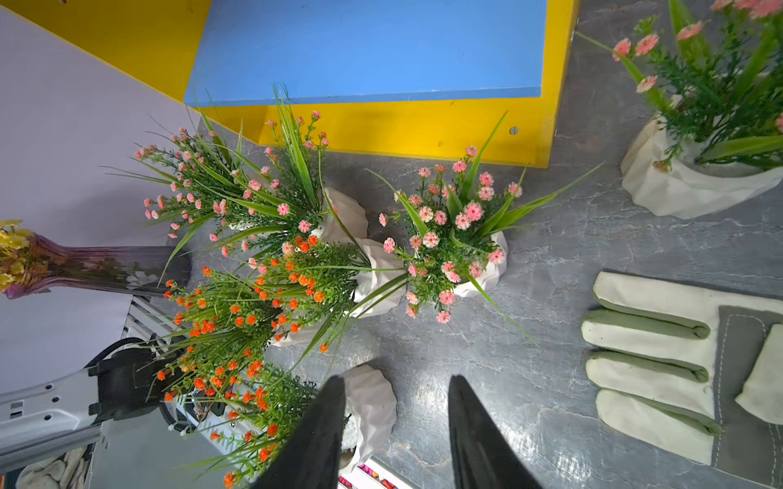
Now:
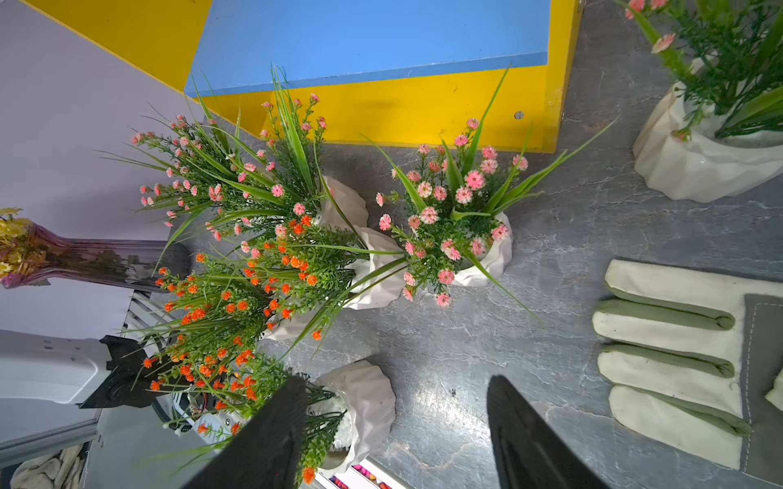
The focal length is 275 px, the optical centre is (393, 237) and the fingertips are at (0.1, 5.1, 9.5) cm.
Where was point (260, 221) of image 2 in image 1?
[265, 236]
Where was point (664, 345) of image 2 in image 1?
[646, 352]
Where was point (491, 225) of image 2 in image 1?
[488, 248]
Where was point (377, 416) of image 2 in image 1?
[380, 419]
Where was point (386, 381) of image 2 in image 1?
[387, 385]
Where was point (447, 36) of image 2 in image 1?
[446, 65]
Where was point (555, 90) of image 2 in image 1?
[548, 117]
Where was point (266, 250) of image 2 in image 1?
[273, 267]
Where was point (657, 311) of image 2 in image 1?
[640, 321]
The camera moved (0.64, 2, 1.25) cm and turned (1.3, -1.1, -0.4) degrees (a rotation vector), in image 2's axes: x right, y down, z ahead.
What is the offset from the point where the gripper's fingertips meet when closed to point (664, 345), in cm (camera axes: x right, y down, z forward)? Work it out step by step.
Same point in image 1: (646, 352)
Lens distortion: small
Corrected for the turn = (646, 352) rotated by (-1.3, 1.1, 0.4) degrees = (658, 363)
Parallax in y = 363 - 345 = 18 px
Pixels from centre = 363 - 237 = 126 px
Depth = (focal length · move down - pixels from centre · move ahead) / parallax = (275 · 2 - 126 · 1.25) / 18 = (550 - 157.5) / 18 = 392.5 / 18 = 21.8 cm
Right of the camera ≈ 21.6 cm
Down from the camera ≈ 8.1 cm
From the fingertips = (right, down, depth) - fingertips = (21.6, 8.1, 21.8) - (0.1, 5.1, 9.5) = (21.5, 3.0, 12.3) cm
Between the fingers? no
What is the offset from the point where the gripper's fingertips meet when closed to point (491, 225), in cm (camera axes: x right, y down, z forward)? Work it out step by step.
Same point in image 1: (488, 248)
Lens distortion: small
Corrected for the turn = (488, 248) rotated by (-1.3, 1.1, 0.4) degrees = (494, 255)
Parallax in y = 255 - 225 = 30 px
Pixels from centre = 255 - 237 = 18 px
Depth = (focal length · move down - pixels from centre · move ahead) / parallax = (275 · 2 - 18 · 1.25) / 30 = (550 - 22.5) / 30 = 527.5 / 30 = 17.6 cm
Right of the camera = (x - centre x) · depth / focal length = (491 - 393) · 17.6 / 275 = 6.3 cm
Down from the camera = (y - centre y) · depth / focal length = (225 - 237) · 17.6 / 275 = -0.8 cm
From the fingertips = (right, down, depth) - fingertips = (6.3, -0.8, 17.6) - (0.1, 5.1, 9.5) = (6.2, -5.9, 8.1) cm
Between the fingers? no
